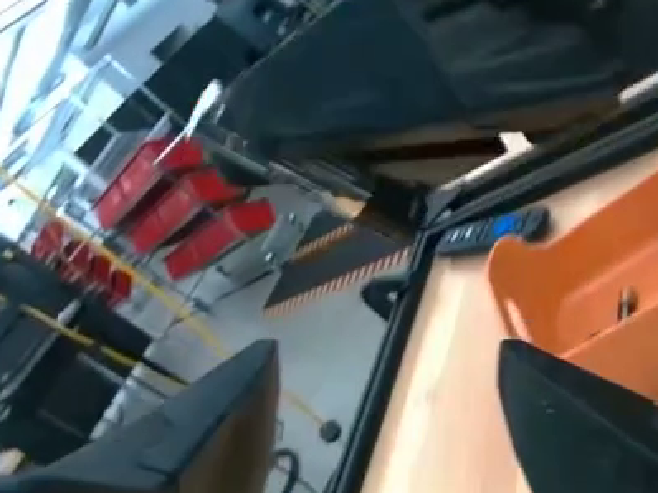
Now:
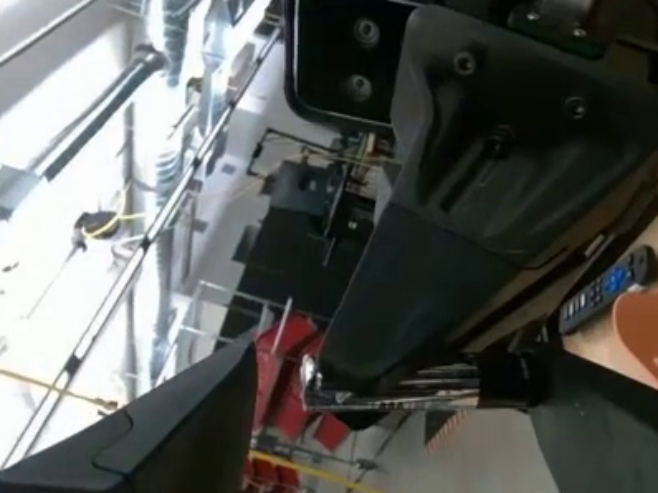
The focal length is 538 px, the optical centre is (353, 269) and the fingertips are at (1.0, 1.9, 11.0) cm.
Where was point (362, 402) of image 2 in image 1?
[254, 158]
